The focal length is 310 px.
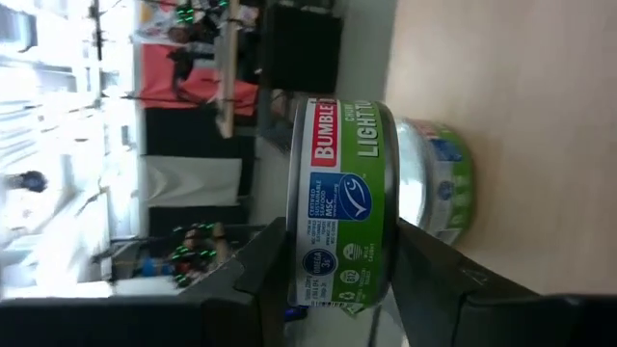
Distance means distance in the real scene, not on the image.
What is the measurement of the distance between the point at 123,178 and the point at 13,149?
3.967 feet

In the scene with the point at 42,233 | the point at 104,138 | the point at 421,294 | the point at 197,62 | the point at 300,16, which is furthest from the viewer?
the point at 104,138

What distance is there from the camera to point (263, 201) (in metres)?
4.518

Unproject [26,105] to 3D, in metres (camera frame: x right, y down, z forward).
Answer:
(-3.215, -0.801, 3.488)

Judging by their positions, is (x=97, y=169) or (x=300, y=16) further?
(x=97, y=169)

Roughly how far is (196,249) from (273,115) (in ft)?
5.353

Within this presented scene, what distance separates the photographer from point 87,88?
3.885 metres

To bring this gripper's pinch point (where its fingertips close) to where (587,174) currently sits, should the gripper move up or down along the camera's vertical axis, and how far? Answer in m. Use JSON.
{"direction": "up", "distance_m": 0.020}

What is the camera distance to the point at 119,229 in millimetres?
4559

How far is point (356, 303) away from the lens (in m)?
0.100

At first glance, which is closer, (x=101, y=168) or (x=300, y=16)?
(x=300, y=16)

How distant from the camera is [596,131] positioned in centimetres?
11.6

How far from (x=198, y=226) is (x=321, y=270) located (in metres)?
3.729

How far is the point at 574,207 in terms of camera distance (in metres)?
0.123

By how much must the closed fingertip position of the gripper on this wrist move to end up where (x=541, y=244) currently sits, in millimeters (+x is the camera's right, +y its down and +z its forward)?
(90, 10, 24)

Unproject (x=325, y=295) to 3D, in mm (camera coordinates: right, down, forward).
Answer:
(4, 38, 99)

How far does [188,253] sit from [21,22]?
3.004 m

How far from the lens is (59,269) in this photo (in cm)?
383.2

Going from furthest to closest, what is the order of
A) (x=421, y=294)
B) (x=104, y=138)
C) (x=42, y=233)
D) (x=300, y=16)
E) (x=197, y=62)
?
(x=104, y=138), (x=42, y=233), (x=197, y=62), (x=300, y=16), (x=421, y=294)

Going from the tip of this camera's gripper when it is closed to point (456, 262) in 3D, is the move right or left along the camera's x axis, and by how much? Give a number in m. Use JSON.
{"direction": "right", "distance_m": 0.023}

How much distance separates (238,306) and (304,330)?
335.5 cm

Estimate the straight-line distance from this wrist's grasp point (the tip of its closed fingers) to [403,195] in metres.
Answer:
0.072

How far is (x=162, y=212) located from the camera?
183.46 inches

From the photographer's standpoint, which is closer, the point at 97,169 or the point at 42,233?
the point at 42,233

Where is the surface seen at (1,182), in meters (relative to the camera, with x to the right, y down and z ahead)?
(-3.268, 0.066, 3.262)

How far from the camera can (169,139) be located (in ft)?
13.615

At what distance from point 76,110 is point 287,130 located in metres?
2.987
